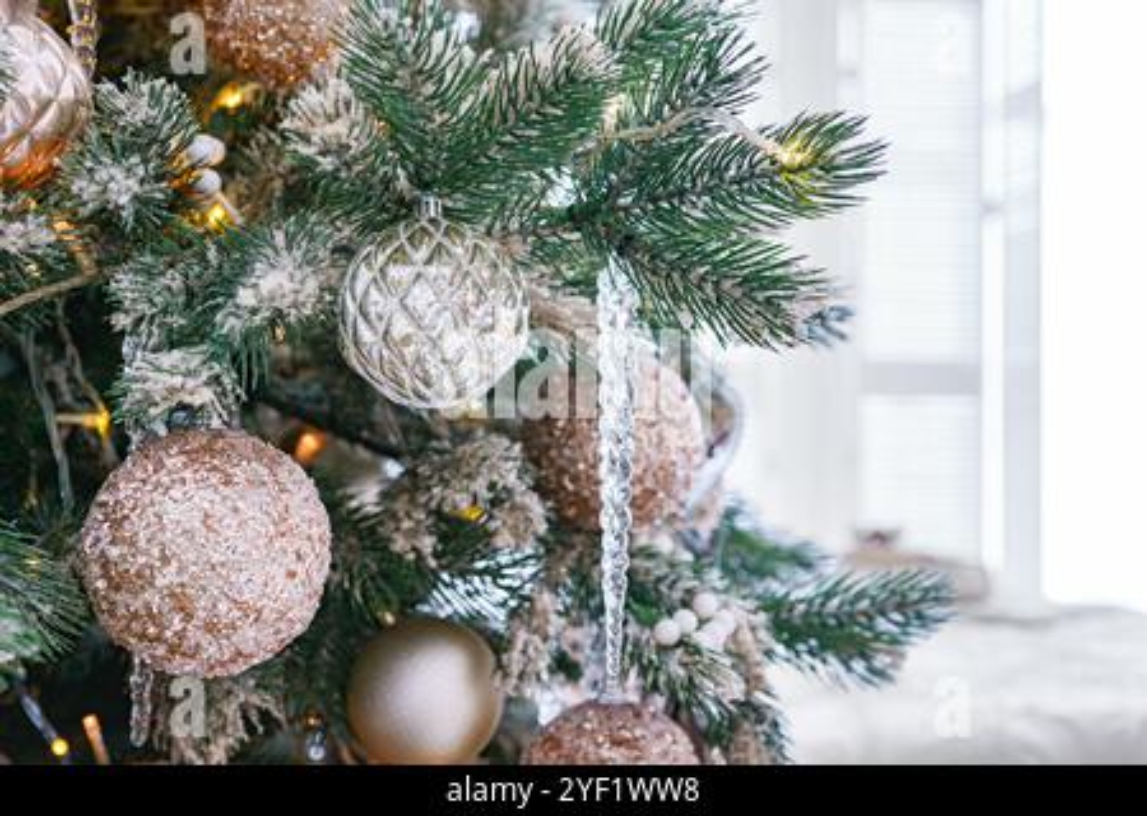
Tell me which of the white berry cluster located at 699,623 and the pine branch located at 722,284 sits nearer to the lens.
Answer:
The pine branch, I think.
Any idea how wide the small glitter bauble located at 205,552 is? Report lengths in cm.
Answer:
8.4 cm wide.
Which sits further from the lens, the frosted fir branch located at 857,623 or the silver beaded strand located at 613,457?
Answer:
The frosted fir branch, by depth.
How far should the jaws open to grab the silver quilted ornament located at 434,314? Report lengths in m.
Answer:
Close to 0.068 m.
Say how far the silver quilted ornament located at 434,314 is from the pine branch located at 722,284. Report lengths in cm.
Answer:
Close to 10.0 cm.
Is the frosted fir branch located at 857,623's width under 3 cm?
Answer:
nope
